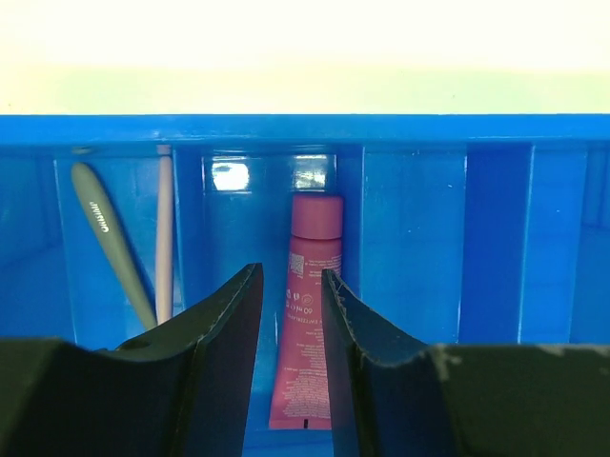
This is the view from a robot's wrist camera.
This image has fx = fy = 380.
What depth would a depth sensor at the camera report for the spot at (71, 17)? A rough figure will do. Approx. 201 millimetres
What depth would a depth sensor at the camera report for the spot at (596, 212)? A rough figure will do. Approx. 232 millimetres
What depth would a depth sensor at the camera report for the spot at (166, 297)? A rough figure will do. Approx. 198 millimetres
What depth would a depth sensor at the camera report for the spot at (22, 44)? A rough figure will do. Approx. 200 millimetres
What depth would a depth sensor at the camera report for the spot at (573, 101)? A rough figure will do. Approx. 236 millimetres
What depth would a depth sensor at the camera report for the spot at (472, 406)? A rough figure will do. Approx. 30 millimetres
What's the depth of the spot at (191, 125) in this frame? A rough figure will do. Approx. 138 millimetres
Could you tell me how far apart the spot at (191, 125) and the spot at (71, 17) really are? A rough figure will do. Approx. 131 millimetres
